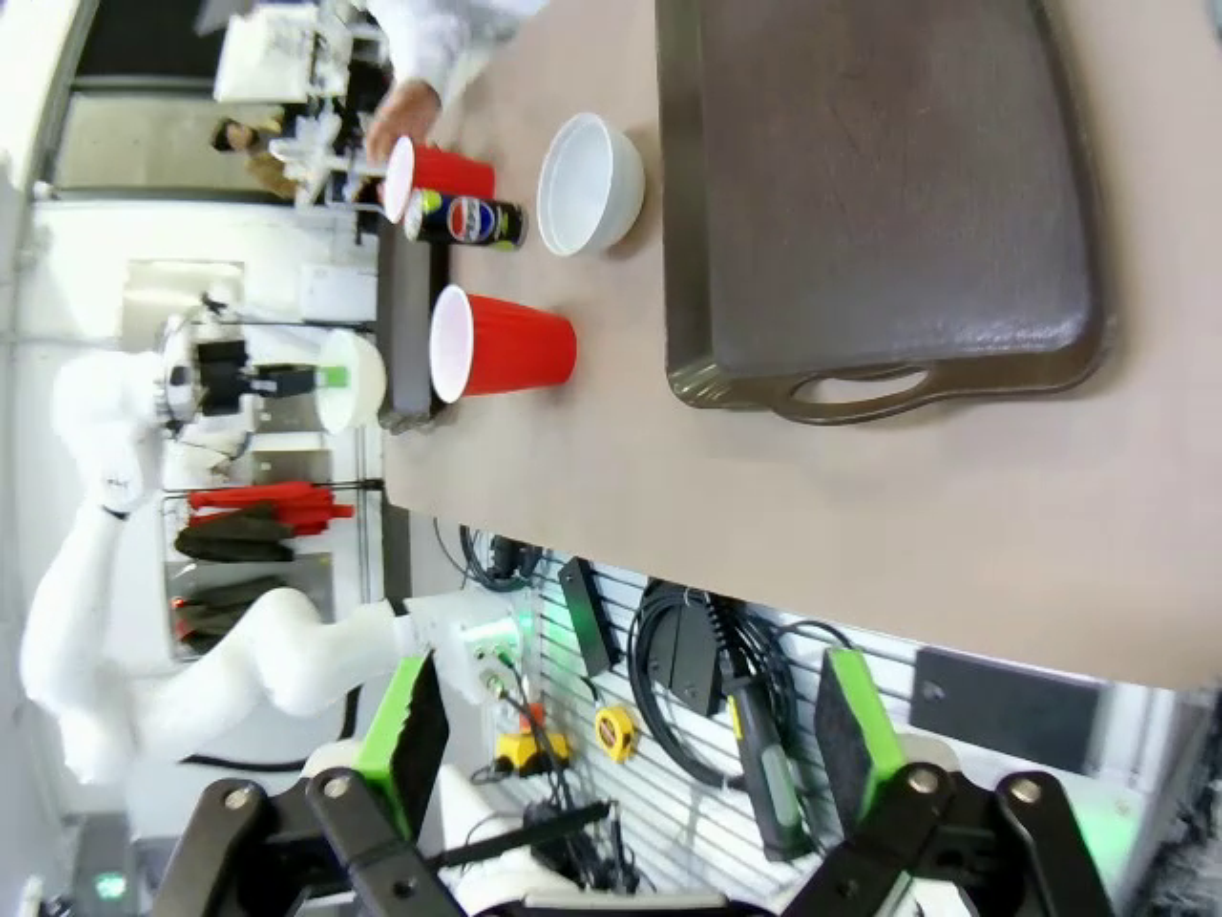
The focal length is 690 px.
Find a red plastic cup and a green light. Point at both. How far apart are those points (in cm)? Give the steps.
Red plastic cup: pixel (489, 344), depth ≈ 54.3 cm
Green light: pixel (107, 883), depth ≈ 276.7 cm
Gap across the image ≈ 383.6 cm
Depth gap = 276.7 − 54.3 = 222.4 cm
Distance = √(gap across the image² + depth gap²) = √(383.6² + 222.4²) = 443.4 cm
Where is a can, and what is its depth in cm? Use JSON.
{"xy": [440, 218], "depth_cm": 62.5}
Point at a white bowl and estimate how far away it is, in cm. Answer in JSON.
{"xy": [587, 170], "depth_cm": 54.4}
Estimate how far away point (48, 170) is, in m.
2.624
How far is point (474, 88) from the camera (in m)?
0.805
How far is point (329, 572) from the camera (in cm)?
396.5
